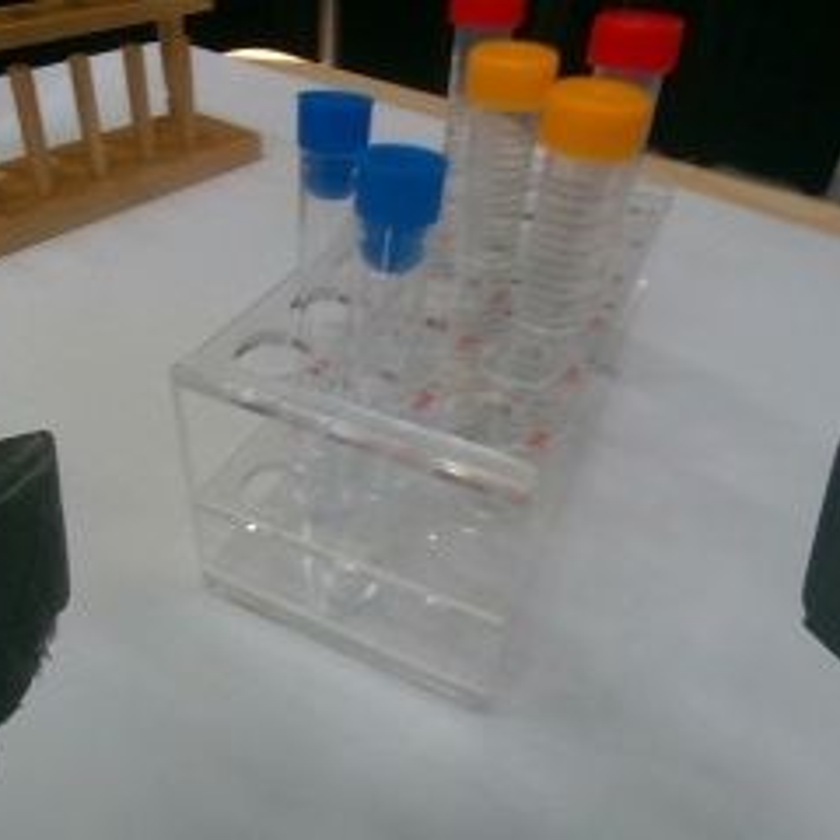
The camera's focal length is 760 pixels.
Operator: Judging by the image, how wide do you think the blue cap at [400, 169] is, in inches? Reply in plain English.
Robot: roughly 0.5 inches
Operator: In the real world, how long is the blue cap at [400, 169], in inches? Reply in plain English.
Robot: Roughly 0.9 inches.
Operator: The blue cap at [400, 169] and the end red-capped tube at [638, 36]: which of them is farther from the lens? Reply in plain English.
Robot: The end red-capped tube is deeper.
